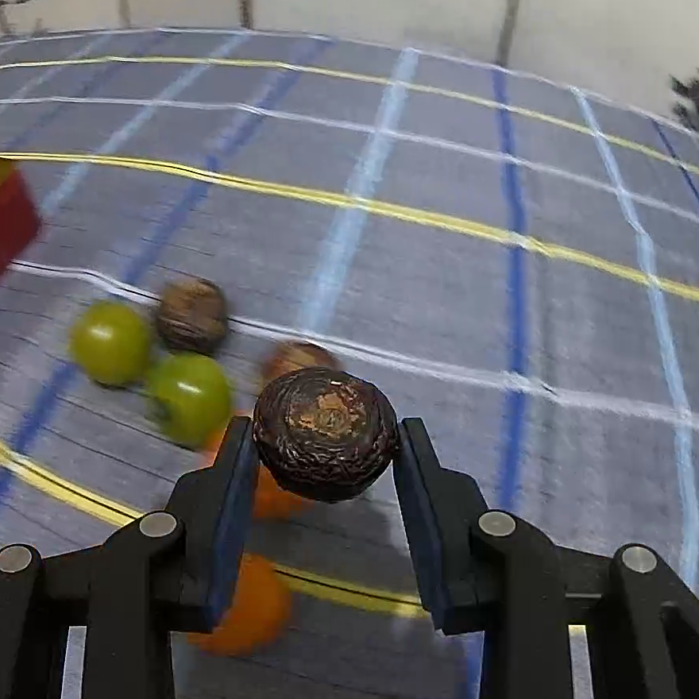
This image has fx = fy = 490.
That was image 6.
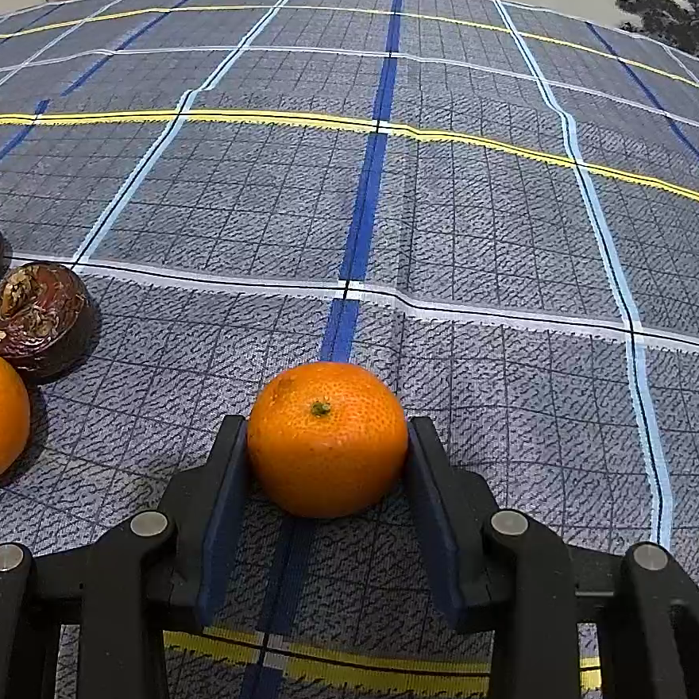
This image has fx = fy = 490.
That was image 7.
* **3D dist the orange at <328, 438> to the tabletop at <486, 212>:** 0.127 m
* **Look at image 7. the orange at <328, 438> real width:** 0.036 m
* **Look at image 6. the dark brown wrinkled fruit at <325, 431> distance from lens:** 0.106 m
